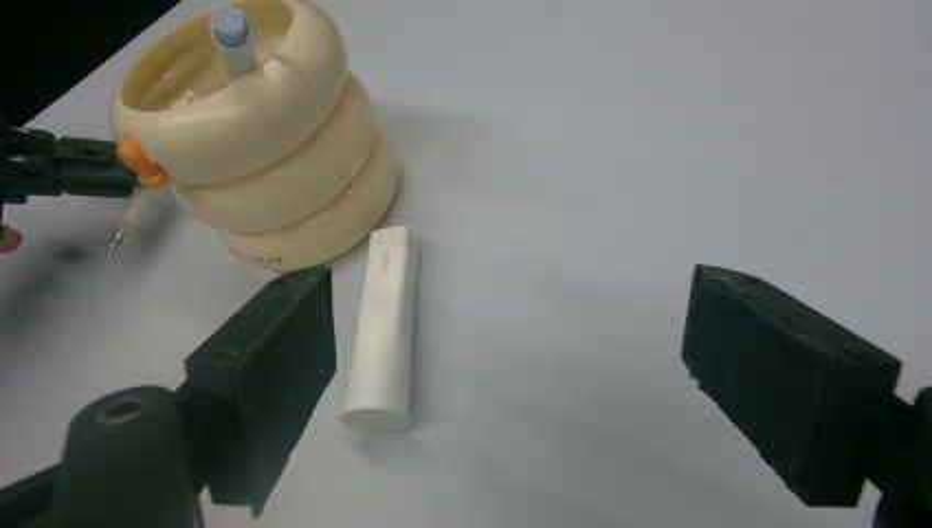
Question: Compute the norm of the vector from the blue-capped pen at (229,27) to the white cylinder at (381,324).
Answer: 0.116 m or so.

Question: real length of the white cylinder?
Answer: 0.089 m.

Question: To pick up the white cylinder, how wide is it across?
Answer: My estimate is 0.022 m.

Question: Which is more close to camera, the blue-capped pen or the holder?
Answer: That's the blue-capped pen.

